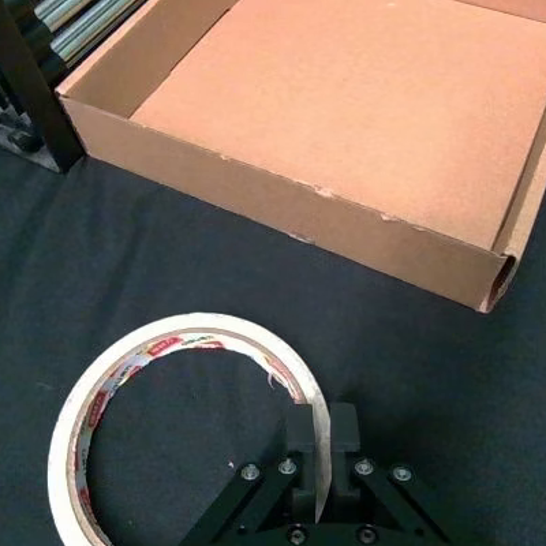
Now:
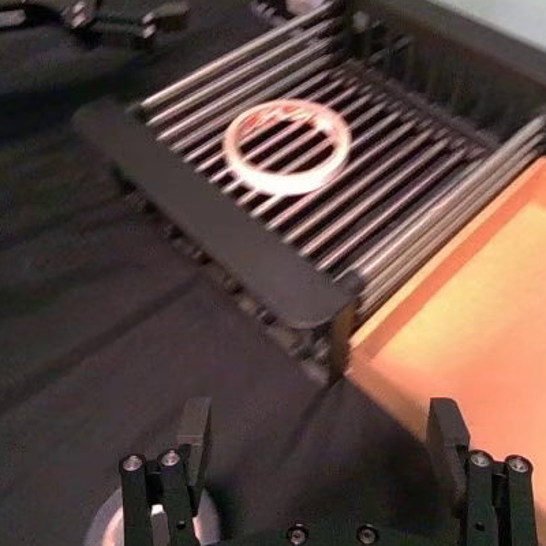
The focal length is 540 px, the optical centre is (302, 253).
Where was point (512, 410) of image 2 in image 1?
[279, 136]
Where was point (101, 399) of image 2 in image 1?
out of view
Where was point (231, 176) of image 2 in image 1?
out of view
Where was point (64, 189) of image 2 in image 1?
out of view
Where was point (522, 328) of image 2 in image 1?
[281, 63]
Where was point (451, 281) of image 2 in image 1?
[199, 43]
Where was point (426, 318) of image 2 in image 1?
[175, 81]
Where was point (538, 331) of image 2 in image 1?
[299, 62]
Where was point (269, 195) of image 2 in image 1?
out of view
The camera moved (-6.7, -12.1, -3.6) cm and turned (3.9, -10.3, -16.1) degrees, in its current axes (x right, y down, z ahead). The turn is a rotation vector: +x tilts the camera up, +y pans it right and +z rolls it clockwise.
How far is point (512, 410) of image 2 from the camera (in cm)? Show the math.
Match in image 1: (279, 136)
Lens distortion: small
With the camera's turn undone = (279, 136) rotated by (-3.9, 10.3, 16.1) degrees = (403, 184)
Parallax in y = 184 - 410 = -226 px
Pixels from centre = 184 - 253 = -69 px
Depth = (focal length * move down - pixels from centre * move ahead) / parallax = (540 * (-12.1) - (-69) * (-3.6)) / (-226) = (-6534 - 248.4) / (-226) = -6782.4 / (-226) = 30.0 cm
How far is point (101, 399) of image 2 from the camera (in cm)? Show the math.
Match in image 1: out of view, so can't triangulate
Estimated depth ~ 30.9 cm
